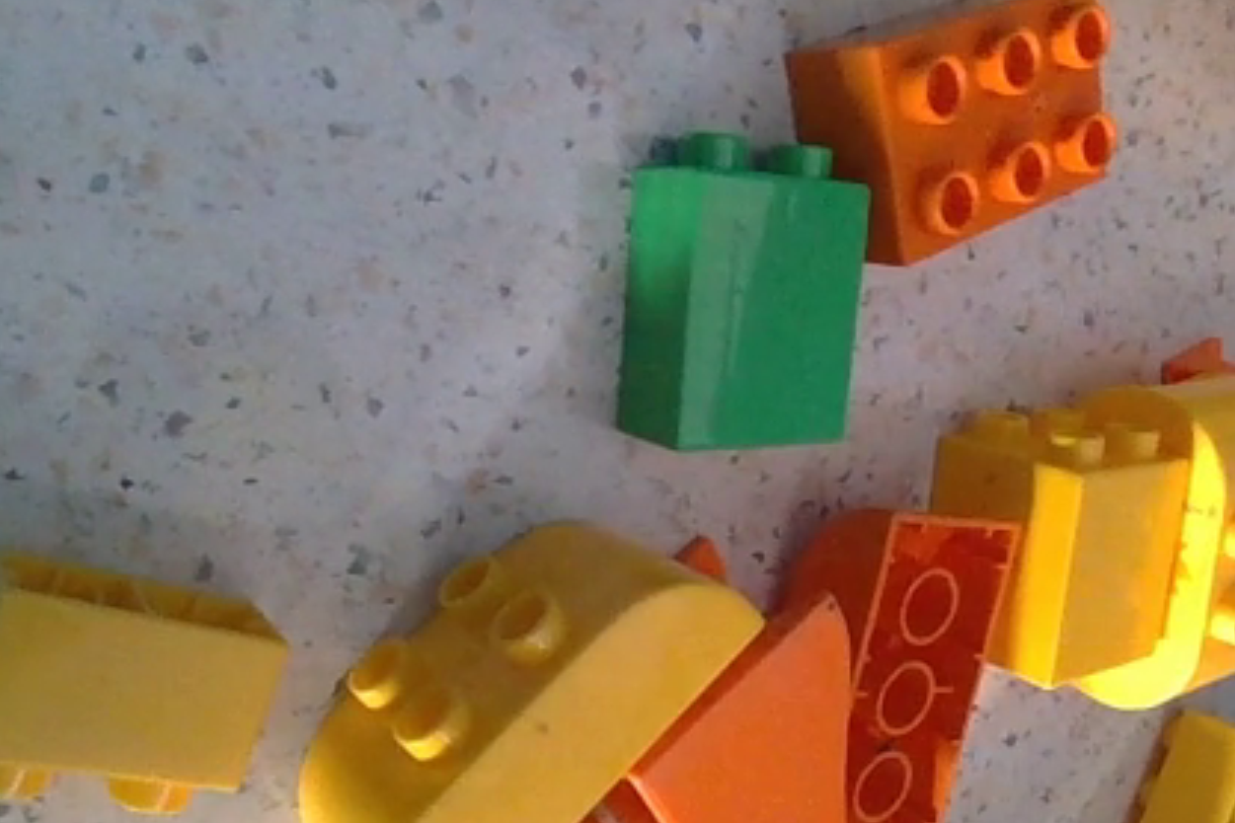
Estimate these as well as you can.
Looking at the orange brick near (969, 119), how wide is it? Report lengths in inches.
1.3 in.
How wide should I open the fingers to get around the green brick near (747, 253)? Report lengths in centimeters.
3.4 cm.
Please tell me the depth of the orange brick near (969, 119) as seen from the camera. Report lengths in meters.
0.168 m.
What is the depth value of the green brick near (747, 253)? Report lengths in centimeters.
15.7 cm.
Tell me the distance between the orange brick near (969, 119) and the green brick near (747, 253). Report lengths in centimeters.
4.1 cm.
